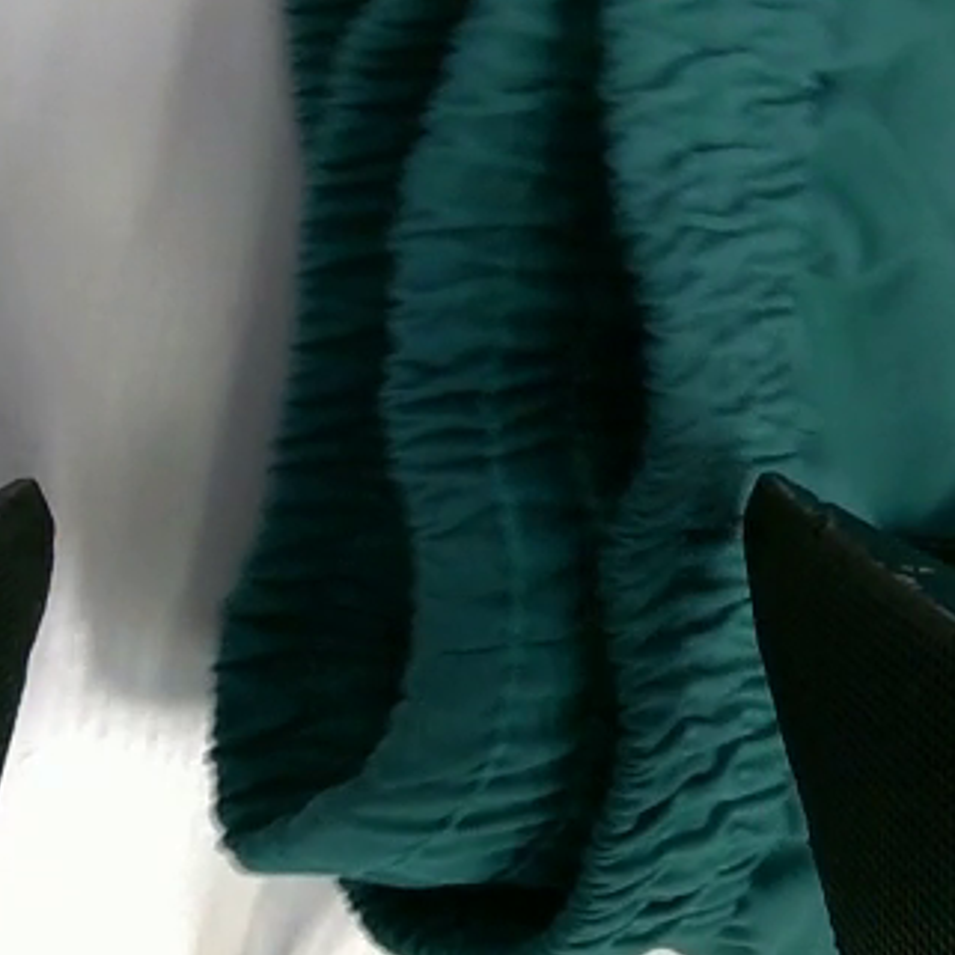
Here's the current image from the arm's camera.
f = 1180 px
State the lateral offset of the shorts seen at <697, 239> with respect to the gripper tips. 4 centimeters right
